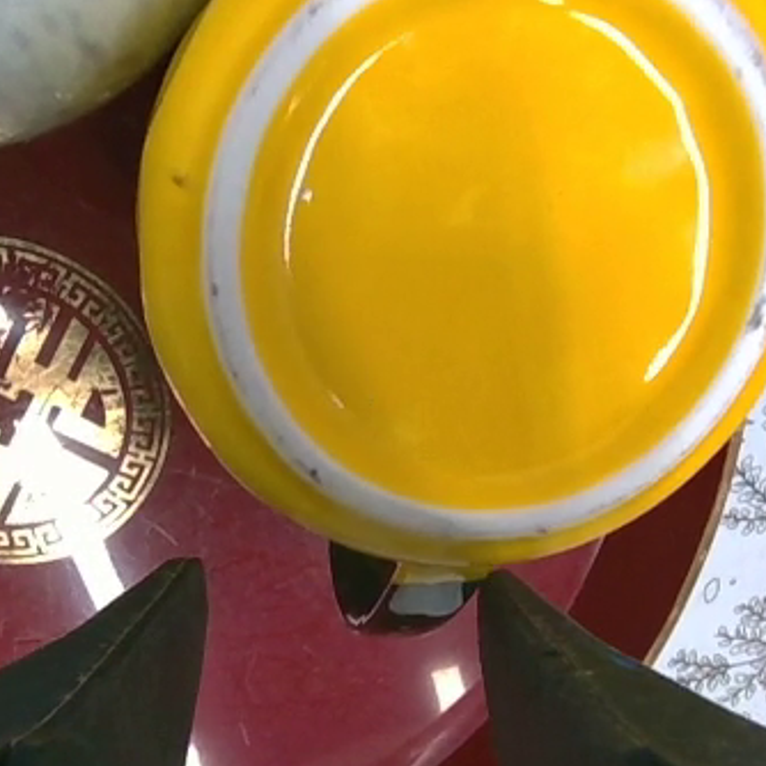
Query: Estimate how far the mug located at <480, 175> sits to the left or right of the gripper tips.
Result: My estimate is 17 millimeters right.
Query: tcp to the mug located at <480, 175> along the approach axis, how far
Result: About 11 millimeters, forward only.
